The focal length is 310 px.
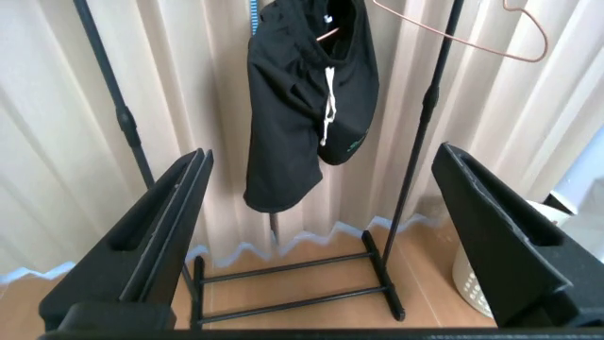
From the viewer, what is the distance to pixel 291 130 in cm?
67.6

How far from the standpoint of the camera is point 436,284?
1.321 meters

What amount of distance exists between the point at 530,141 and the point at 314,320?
45.77 inches

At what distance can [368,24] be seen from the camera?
0.823 metres

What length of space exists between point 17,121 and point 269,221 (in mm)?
878

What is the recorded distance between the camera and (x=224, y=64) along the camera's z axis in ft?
2.931

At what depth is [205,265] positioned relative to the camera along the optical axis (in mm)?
1412

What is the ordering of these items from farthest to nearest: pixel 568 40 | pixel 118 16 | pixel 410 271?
pixel 410 271 → pixel 568 40 → pixel 118 16

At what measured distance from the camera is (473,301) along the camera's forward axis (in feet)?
3.975

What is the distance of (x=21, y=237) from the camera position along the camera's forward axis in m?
1.202

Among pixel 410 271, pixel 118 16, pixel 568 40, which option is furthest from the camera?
pixel 410 271

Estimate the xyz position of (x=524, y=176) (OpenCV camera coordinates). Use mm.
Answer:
(1049, 27, 1439)

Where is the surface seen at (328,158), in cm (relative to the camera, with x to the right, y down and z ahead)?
(8.6, -3.7, 93.7)

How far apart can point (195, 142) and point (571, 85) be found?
4.428ft

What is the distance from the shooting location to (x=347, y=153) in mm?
949

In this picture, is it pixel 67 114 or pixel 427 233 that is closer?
pixel 67 114

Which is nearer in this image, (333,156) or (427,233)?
(333,156)

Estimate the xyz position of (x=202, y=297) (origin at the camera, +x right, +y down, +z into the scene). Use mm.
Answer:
(-410, 535, 1289)

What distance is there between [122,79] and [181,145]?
0.838ft

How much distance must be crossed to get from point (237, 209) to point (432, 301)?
2.925ft

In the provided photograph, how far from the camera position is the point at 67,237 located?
1233 millimetres

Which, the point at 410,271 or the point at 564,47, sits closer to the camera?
the point at 564,47

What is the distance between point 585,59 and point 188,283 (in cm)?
161.6
